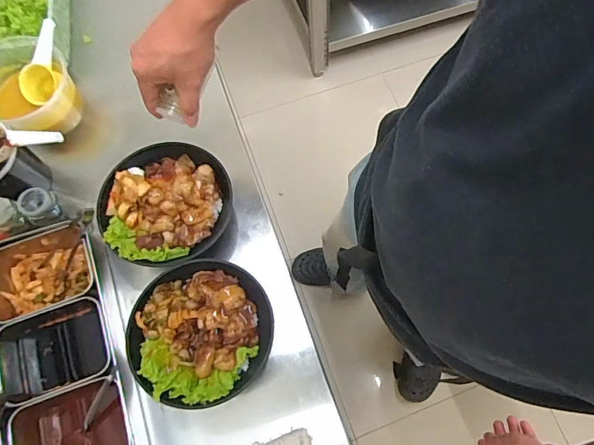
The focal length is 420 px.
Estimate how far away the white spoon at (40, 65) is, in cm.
64.1
